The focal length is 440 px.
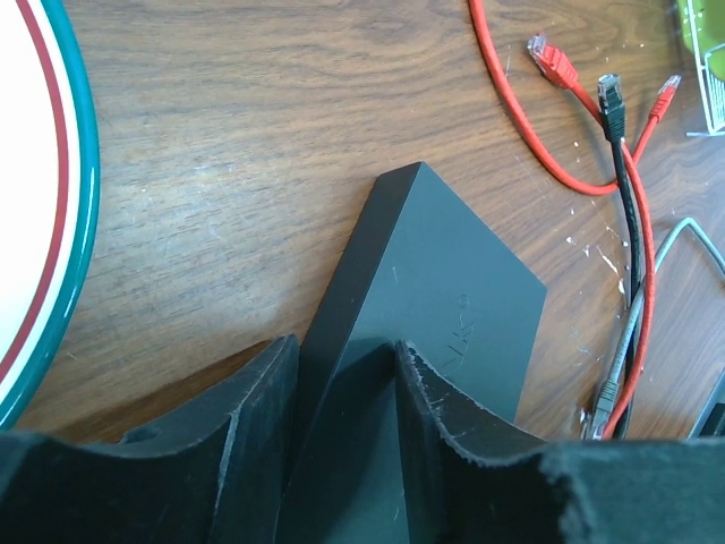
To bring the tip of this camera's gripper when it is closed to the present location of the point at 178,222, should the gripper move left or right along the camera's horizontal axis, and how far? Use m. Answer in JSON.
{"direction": "left", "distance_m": 0.049}

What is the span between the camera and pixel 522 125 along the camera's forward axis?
0.247 m

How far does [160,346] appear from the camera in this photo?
0.418 ft

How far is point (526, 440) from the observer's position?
0.231ft

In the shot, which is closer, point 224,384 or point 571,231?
point 224,384

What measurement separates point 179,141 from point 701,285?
0.533 m

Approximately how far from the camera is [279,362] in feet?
0.391

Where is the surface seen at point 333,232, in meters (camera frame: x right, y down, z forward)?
(-0.014, -0.016, 0.167)

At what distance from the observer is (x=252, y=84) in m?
0.149

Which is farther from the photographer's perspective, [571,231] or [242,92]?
[571,231]

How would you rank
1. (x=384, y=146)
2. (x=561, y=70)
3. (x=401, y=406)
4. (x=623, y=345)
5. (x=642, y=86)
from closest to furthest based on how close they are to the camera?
(x=401, y=406), (x=384, y=146), (x=561, y=70), (x=623, y=345), (x=642, y=86)

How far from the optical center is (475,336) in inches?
7.02

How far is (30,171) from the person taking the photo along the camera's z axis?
9.4cm

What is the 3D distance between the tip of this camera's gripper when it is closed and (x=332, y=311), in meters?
0.014

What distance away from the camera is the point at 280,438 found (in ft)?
0.376

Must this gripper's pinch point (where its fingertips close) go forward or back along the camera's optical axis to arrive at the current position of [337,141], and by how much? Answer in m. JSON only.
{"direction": "forward", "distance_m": 0.023}

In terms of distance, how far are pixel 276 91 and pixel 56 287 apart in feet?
0.321

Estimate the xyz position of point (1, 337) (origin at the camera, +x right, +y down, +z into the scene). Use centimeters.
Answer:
(-7.6, 1.3, 9.0)

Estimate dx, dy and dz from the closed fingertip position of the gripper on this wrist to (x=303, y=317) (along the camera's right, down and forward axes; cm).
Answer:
(-1.6, -0.9, 0.9)

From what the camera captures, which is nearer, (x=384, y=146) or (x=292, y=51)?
(x=292, y=51)

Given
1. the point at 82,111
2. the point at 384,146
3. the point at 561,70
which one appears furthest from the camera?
the point at 561,70

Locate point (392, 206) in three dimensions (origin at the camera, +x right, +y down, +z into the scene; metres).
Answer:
(0.008, -0.025, 0.161)

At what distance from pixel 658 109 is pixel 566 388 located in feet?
0.827

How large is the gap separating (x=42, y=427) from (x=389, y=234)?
11.2 cm

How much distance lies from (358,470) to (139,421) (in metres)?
0.066

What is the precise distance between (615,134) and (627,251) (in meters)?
0.097

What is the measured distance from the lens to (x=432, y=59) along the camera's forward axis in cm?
20.8
